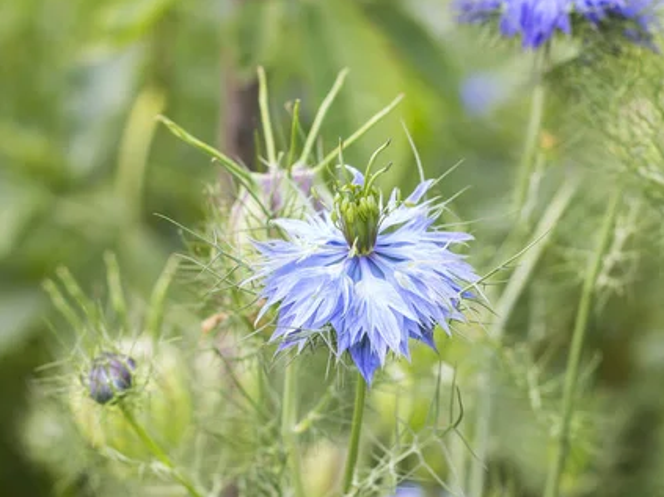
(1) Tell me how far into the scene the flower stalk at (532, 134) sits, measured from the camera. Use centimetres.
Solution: 31.6
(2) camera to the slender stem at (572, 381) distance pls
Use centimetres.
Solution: 30.9
